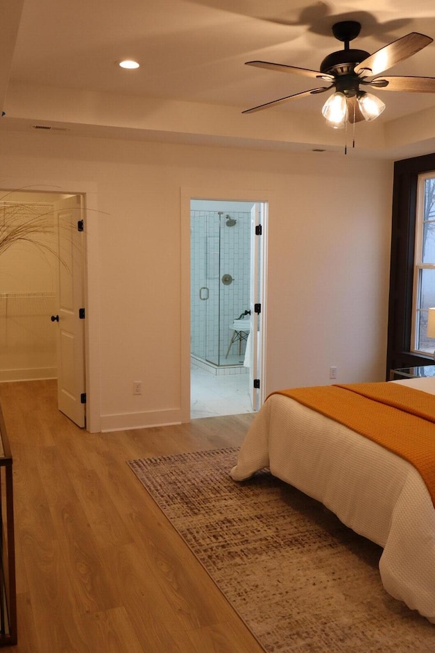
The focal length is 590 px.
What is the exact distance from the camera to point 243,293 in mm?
8389

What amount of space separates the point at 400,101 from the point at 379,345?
8.07ft

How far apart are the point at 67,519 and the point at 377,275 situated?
3.92m

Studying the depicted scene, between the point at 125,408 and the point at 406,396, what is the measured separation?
8.23 ft

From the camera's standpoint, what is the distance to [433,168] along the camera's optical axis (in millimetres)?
5399

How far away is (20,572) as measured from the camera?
9.12 feet

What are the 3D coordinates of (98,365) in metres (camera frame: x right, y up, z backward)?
(-1.01, -0.33, -5.00)

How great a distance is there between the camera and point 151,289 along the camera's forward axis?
5109 mm

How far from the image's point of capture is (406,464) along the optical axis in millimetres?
2639

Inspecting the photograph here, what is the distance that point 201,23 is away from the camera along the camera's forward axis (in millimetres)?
3074

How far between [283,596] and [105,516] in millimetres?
1230

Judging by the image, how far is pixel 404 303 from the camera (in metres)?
5.86

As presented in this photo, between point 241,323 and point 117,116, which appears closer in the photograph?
point 117,116

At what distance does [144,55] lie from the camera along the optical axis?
140 inches

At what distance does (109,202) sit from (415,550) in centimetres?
359

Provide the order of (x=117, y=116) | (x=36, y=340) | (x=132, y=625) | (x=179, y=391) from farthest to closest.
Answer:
(x=36, y=340) → (x=179, y=391) → (x=117, y=116) → (x=132, y=625)

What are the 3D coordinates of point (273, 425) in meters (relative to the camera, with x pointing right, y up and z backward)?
(0.35, -0.62, -3.71)

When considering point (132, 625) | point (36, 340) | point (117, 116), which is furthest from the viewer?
point (36, 340)

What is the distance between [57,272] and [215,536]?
3.17 metres

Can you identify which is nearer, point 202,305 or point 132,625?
point 132,625

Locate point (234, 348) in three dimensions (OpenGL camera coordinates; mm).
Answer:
(244, -312, -8290)

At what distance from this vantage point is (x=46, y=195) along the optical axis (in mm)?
7022

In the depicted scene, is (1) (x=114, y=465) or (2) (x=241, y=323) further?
(2) (x=241, y=323)
